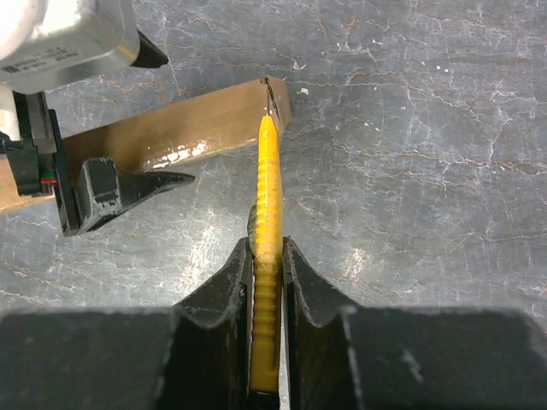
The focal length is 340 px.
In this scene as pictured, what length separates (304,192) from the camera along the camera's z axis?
0.309 metres

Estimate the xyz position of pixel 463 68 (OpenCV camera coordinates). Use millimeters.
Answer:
(165, -118, 285)

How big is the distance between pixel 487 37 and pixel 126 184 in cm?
31.2

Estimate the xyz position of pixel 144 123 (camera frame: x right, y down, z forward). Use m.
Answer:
(-0.074, -0.048, 0.194)

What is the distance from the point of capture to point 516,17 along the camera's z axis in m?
0.278

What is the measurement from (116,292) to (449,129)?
0.354 meters

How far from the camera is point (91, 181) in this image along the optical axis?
0.123 meters

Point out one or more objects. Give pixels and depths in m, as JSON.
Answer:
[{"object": "box", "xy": [172, 131], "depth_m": 0.193}]

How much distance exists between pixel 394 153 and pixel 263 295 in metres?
0.228

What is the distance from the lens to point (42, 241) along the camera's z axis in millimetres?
355

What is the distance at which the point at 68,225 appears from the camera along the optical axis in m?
0.165

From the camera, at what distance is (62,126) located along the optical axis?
0.351 metres

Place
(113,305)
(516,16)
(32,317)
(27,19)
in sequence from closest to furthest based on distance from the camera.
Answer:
(32,317) < (27,19) < (516,16) < (113,305)

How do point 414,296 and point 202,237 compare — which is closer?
point 414,296

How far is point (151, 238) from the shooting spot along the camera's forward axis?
33.4cm

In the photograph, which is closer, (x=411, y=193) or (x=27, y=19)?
(x=27, y=19)

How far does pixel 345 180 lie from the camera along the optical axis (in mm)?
302

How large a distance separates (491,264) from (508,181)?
0.072 meters
